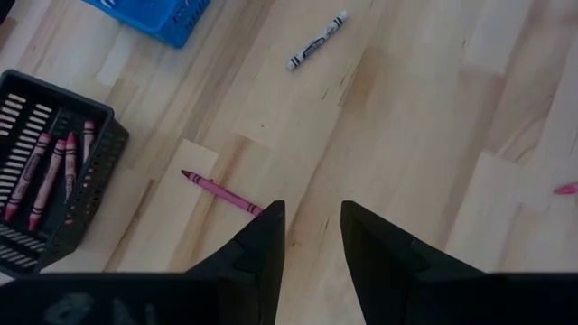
L/R offset from the gripper to the pink crayon at (x=222, y=192):
left by 8 cm
L/R offset from the gripper to the black basket at (x=45, y=171):
left by 26 cm
the black basket at (x=45, y=171) camera range:
30 cm
fingers to the pink crayon at (x=222, y=192) forward along the approach axis:
16 cm
